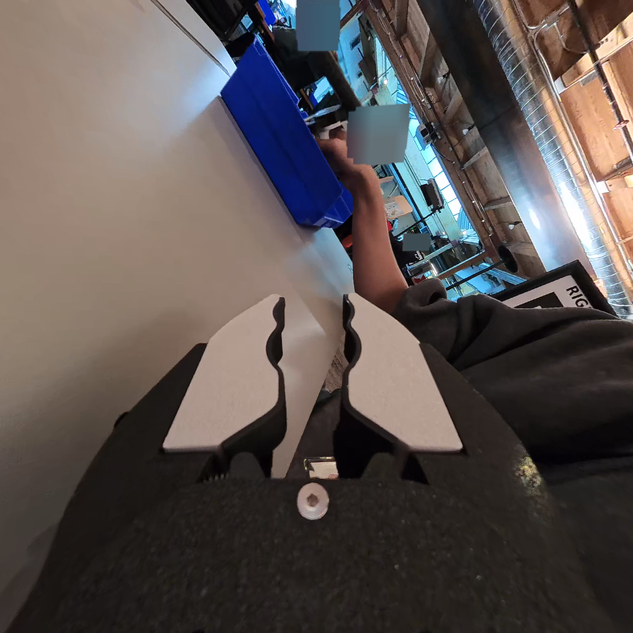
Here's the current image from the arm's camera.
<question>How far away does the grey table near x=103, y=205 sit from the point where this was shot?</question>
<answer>Looks like 16.0 centimetres.</answer>
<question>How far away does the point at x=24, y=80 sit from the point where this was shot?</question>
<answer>Looks like 15.5 centimetres.</answer>
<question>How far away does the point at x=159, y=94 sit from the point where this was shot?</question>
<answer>Looks like 28.5 centimetres.</answer>
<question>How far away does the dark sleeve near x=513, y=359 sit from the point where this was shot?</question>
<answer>Looks like 34.5 centimetres.</answer>
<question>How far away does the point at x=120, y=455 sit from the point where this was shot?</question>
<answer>Looks like 6.0 centimetres.</answer>
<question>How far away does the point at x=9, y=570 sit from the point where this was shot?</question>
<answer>Looks like 7.6 centimetres.</answer>
